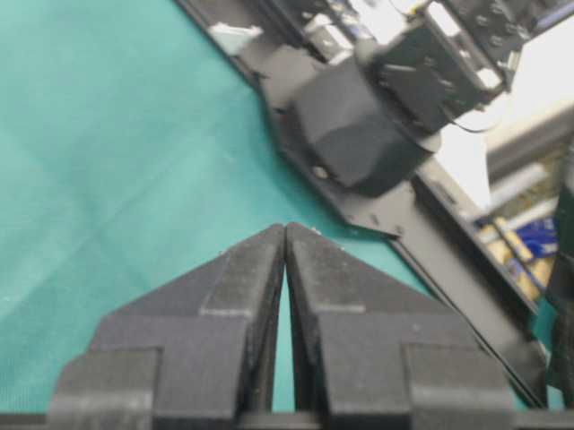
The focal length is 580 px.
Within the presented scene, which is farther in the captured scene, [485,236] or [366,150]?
[485,236]

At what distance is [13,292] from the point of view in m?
0.264

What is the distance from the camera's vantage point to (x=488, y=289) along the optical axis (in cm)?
69.9

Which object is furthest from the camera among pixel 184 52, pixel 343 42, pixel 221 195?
pixel 343 42

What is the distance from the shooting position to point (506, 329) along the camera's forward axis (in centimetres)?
68.4

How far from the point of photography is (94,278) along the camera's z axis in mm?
299

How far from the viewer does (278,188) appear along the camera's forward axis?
0.467 metres

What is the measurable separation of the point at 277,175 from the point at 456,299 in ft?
0.868

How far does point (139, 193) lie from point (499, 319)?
491 millimetres

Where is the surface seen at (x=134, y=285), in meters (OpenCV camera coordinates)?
(-0.081, 0.034, 0.316)

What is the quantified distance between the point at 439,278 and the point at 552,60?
91.78 inches

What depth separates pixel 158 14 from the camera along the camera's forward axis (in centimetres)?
45.6

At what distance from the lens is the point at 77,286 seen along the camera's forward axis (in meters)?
0.289

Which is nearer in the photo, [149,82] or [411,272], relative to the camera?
[149,82]

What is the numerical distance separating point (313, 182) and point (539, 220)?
232.0 cm

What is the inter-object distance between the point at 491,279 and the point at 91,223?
0.542 meters

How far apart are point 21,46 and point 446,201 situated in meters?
0.505

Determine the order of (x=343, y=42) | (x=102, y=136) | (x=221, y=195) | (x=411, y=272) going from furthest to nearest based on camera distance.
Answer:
(x=343, y=42)
(x=411, y=272)
(x=221, y=195)
(x=102, y=136)

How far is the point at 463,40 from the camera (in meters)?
0.466

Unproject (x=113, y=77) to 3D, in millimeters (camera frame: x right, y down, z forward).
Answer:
(-113, -95, 382)

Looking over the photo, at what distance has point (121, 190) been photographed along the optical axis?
0.341 meters

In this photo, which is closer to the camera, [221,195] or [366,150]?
[221,195]

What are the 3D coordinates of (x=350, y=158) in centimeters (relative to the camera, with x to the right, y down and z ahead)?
(5.6, -5.5, 49.9)
